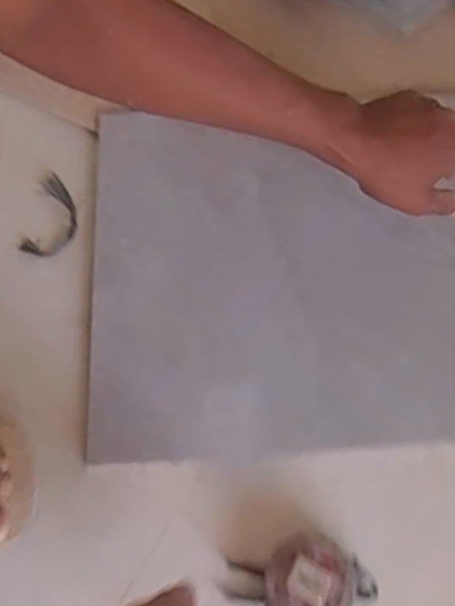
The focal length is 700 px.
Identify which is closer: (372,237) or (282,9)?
(372,237)

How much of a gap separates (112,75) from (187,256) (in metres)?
0.23

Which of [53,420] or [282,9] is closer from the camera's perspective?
[53,420]

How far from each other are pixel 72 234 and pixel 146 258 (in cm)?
7.9

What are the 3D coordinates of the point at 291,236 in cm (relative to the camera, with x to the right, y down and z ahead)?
(6.0, -6.4, 65.5)

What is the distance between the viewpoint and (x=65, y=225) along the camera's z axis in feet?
2.21

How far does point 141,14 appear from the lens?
0.43 m

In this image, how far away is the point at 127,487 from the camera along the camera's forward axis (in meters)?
0.57

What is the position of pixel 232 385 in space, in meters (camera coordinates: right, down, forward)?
(0.005, 0.068, 0.592)

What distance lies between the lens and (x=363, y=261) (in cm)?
63.8

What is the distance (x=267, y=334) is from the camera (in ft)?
2.07

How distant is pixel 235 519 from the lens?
554 millimetres

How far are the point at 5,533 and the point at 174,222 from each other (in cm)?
30.2

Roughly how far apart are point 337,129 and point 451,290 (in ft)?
0.67

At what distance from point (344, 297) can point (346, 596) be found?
25.1cm

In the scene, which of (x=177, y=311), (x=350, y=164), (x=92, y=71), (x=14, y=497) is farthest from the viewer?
(x=177, y=311)

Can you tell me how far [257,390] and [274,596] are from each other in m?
0.16

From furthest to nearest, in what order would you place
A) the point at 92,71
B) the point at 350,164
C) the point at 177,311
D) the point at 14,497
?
the point at 177,311
the point at 14,497
the point at 350,164
the point at 92,71

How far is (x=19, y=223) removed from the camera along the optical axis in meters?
0.68

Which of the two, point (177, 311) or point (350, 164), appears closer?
point (350, 164)

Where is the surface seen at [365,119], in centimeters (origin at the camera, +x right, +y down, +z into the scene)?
(10.3, -13.7, 50.9)

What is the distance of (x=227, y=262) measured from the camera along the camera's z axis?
65.7 cm

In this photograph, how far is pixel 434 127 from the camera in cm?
51.4
